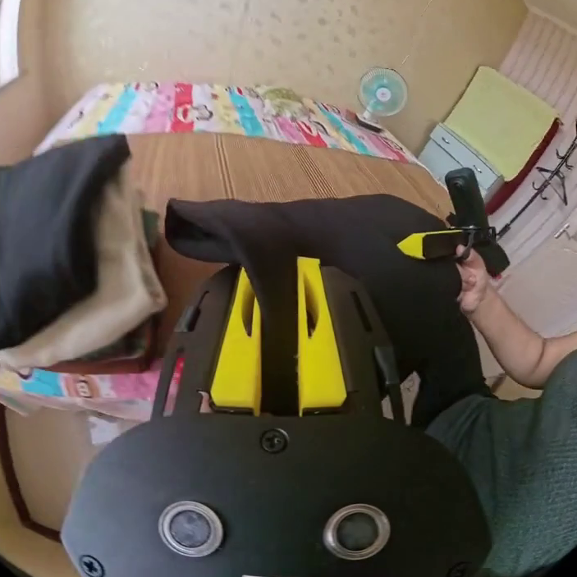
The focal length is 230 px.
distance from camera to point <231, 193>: 65.6 cm.
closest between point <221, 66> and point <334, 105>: Point <221, 66>.
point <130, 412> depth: 40.2 cm.
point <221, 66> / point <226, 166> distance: 119.0 cm.
